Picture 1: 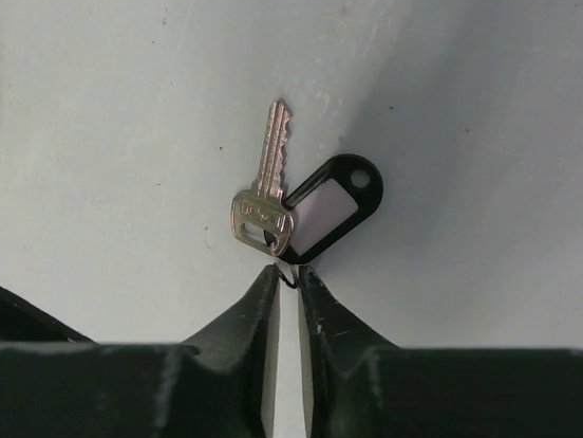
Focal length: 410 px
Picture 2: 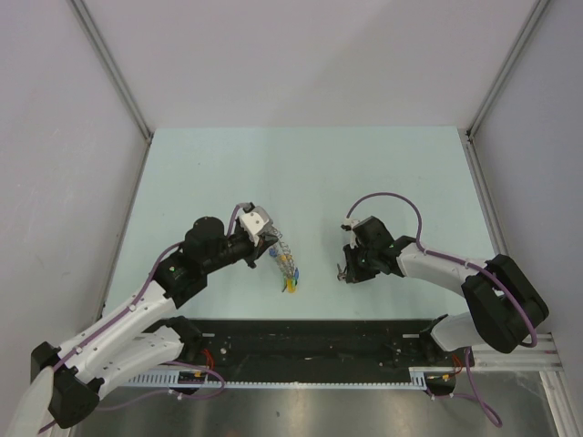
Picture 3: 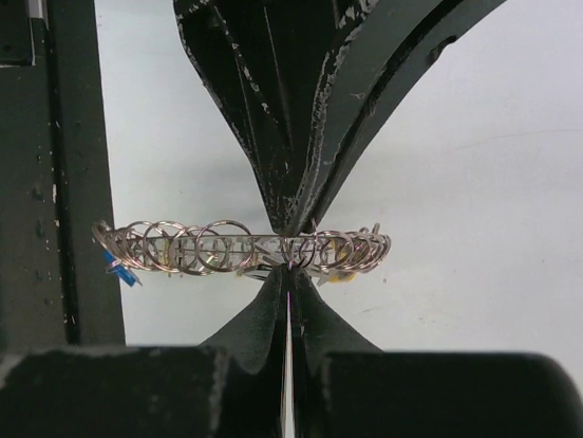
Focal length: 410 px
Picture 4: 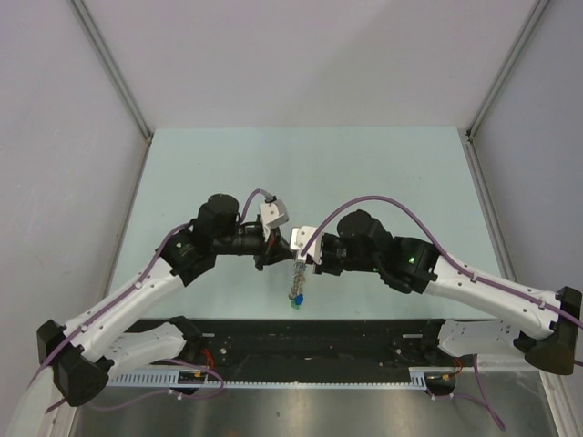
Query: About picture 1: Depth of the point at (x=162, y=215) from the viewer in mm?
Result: 175
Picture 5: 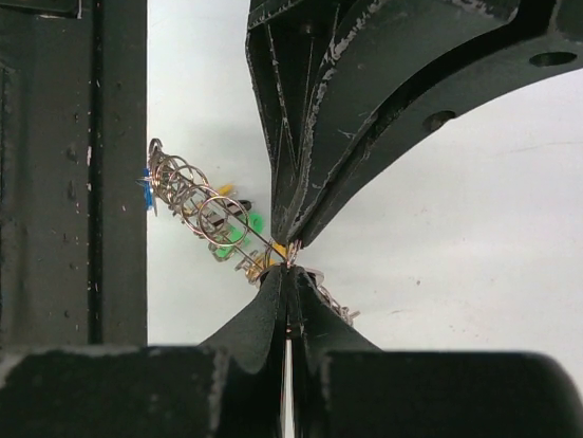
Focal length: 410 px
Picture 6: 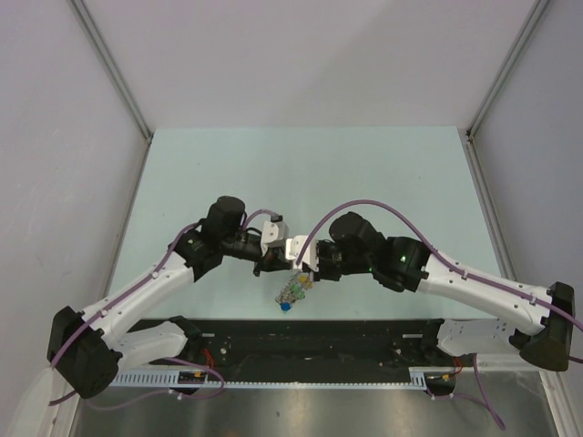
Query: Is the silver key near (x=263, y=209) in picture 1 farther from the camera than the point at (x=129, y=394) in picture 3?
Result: yes
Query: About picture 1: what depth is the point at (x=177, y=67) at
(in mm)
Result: 146
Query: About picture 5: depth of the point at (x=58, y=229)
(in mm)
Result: 315
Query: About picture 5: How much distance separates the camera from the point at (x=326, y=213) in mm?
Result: 148
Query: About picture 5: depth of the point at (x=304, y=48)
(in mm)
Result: 131
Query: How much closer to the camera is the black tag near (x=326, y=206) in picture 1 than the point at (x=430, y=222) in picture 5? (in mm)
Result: 267
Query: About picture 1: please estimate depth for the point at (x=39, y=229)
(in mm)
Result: 202
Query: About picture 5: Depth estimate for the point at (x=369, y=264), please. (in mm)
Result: 391
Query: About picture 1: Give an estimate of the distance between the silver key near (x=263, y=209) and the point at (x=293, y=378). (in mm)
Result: 89
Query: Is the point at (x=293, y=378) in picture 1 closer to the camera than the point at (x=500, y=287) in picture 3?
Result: yes
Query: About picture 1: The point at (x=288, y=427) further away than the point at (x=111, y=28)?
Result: yes
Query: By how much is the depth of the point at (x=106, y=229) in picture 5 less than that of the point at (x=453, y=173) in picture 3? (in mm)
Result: 140
